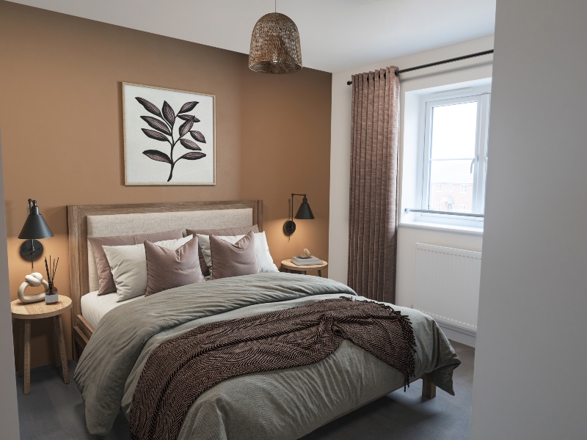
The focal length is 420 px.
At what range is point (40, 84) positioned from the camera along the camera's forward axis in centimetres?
308

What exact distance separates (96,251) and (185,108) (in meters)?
1.46

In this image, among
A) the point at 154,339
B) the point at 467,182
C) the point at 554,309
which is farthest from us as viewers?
the point at 467,182

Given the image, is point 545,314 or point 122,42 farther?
point 122,42

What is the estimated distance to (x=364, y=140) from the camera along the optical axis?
416cm

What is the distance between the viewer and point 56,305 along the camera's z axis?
116 inches

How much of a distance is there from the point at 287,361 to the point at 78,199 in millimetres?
2251

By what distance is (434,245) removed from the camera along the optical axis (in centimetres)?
377

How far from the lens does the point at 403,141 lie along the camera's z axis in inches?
158

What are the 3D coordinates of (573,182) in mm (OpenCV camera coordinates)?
(464, -63, 705)

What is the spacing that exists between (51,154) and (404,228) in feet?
9.99

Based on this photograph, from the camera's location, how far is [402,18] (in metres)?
2.97

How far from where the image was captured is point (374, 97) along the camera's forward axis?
13.3 feet

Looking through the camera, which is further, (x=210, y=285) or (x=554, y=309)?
(x=210, y=285)

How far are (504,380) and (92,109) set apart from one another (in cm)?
342

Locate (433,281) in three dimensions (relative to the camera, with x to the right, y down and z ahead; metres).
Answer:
(1.25, 0.55, 3.79)

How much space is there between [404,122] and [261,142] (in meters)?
1.44

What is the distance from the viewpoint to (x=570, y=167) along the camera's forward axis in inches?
27.8

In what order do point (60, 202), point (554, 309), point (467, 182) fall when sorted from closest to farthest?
1. point (554, 309)
2. point (60, 202)
3. point (467, 182)

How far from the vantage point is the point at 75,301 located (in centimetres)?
326

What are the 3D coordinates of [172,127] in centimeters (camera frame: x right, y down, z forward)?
(-106, -82, 374)

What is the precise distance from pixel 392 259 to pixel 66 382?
2.85 metres

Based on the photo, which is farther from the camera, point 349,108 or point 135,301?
point 349,108
